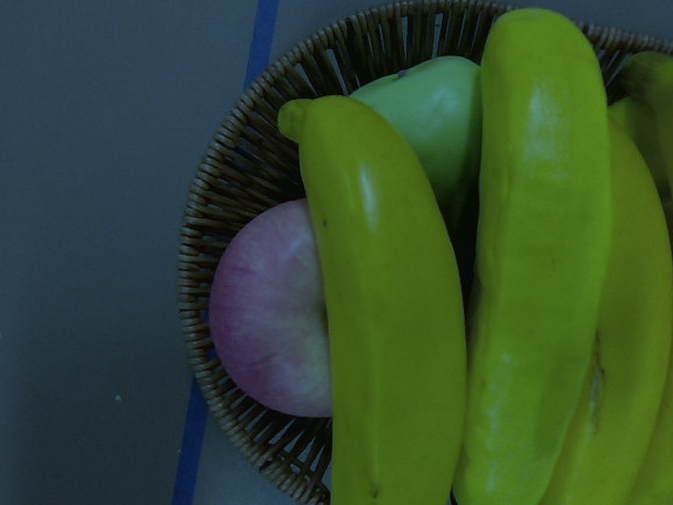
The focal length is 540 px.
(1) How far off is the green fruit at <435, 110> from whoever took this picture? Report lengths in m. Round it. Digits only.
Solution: 0.19
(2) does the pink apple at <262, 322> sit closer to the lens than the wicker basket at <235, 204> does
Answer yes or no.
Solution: Yes
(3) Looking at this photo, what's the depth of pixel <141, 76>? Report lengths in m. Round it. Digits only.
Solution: 0.27
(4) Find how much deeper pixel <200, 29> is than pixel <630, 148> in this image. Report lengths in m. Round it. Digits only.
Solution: 0.10
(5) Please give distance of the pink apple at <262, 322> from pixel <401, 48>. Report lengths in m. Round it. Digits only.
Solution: 0.14
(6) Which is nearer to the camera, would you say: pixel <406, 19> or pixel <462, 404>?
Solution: pixel <462, 404>
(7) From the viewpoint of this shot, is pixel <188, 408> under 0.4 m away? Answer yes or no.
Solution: Yes
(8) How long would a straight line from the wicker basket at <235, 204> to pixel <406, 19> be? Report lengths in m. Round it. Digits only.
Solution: 0.11
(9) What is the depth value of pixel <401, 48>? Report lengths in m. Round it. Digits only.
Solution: 0.24
